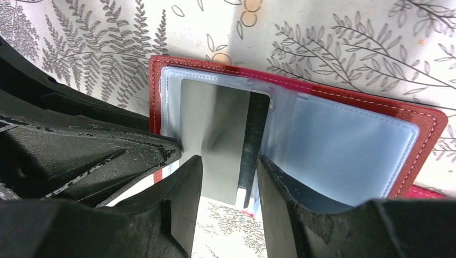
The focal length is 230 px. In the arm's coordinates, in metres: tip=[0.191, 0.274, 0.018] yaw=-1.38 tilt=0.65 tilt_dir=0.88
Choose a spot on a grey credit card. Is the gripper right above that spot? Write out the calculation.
Grey credit card: at (218, 129)
Spot straight below the gripper: (231, 157)
Error right in the picture ≈ -0.009 m
Error up in the picture ≈ 0.019 m
Picture right, in the arm's axes = (cos(yaw), sin(yaw)) = (cos(-1.38), sin(-1.38)) = (0.190, -0.982)
Picture up, in the arm's axes = (-sin(yaw), cos(yaw)) = (0.982, 0.190)
Move = error right · picture right + error up · picture up = -0.009 · (0.190, -0.982) + 0.019 · (0.982, 0.190) = (0.017, 0.012) m
Target = tip + move = (0.191, 0.274) + (0.017, 0.012) = (0.208, 0.286) m
Distance to move = √(0.017² + 0.012²) = 0.021 m
Lined up (within 0.02 m)? 0.021 ≥ 0.02, so no
